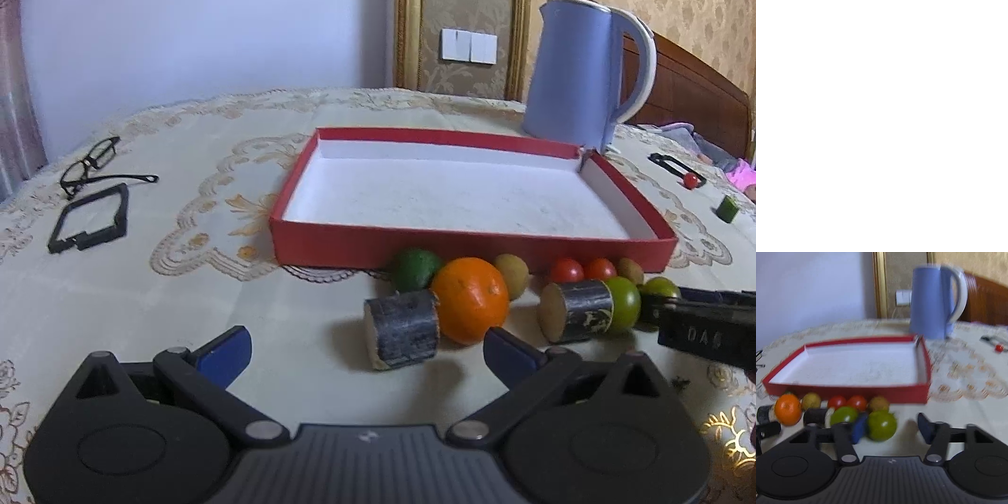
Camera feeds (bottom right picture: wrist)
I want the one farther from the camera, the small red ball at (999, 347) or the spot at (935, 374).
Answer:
small red ball at (999, 347)
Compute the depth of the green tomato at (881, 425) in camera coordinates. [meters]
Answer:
0.139
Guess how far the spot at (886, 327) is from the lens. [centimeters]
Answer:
53.6
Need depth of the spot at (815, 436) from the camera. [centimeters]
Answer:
7.6
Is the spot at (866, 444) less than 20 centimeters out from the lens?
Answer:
yes
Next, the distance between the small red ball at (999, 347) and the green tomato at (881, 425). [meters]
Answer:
0.395
